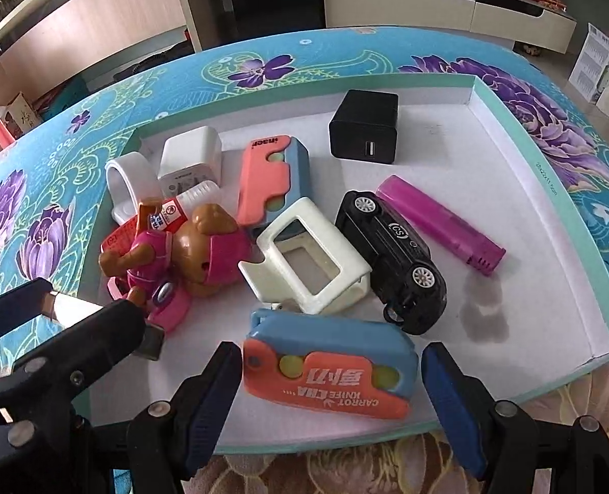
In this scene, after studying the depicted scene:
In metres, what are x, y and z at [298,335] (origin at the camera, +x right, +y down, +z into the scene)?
(-0.003, 0.034, 0.118)

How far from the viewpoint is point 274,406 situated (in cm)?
13.2

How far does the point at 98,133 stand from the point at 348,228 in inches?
12.24

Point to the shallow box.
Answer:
[606, 324]

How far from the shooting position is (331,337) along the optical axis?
11.5 centimetres

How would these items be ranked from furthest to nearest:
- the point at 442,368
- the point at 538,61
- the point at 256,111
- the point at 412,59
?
the point at 538,61, the point at 412,59, the point at 256,111, the point at 442,368

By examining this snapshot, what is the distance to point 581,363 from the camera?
11.1cm

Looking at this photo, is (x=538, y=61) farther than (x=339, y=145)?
Yes

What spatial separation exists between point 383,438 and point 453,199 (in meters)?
0.142

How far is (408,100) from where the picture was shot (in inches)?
8.86

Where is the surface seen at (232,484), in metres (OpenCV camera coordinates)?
(-0.037, 0.112, 0.115)

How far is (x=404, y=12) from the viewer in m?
0.962

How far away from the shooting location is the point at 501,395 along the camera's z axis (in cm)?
11.5

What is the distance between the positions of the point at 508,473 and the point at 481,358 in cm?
9.4

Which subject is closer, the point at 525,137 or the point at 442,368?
the point at 442,368

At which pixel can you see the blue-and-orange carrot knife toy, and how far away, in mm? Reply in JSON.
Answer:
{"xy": [331, 375], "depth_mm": 112}

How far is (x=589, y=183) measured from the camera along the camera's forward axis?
0.548ft

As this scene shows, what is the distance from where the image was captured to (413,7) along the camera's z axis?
934mm

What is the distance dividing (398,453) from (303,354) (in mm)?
65
